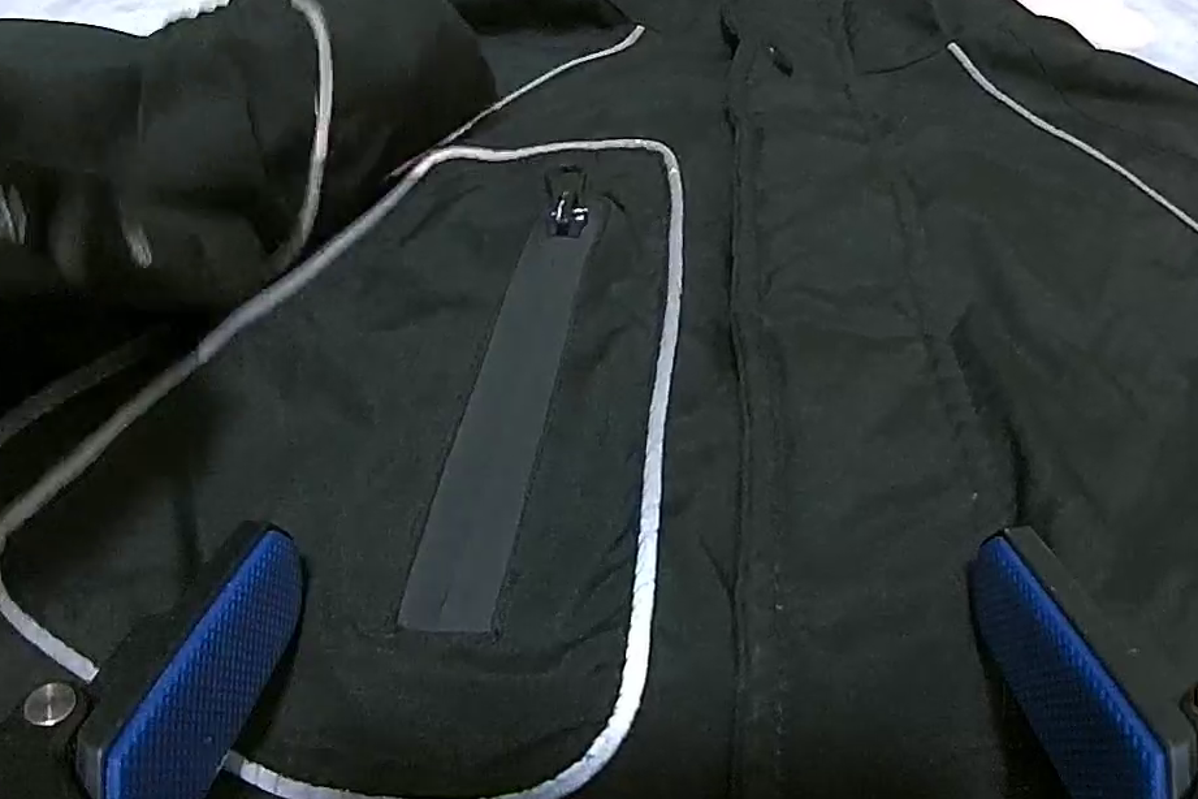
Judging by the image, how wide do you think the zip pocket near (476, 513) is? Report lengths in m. 0.015 m
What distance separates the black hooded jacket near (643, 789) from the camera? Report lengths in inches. 3.4 in
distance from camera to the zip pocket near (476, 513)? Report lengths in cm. 12.1 cm
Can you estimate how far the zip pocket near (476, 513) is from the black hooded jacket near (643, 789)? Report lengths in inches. 2.0 in
